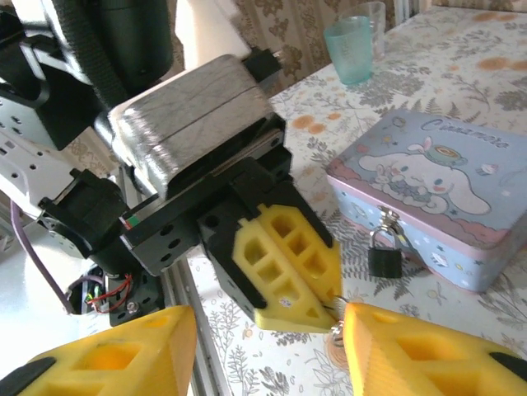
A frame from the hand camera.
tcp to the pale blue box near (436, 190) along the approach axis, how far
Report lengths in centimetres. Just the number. 18.3
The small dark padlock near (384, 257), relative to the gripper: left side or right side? right
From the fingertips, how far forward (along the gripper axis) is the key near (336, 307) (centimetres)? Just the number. 3.9
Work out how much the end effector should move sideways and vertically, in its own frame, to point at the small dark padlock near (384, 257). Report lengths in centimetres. right by 11.3, down by 10.9
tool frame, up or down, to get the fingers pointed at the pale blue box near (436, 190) down
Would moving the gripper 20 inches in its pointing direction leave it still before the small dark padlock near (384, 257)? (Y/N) N
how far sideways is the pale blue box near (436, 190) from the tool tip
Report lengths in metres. right by 0.148
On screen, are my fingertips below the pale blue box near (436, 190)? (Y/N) Y
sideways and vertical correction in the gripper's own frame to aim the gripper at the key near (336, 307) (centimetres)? right by 3.1, down by 3.3
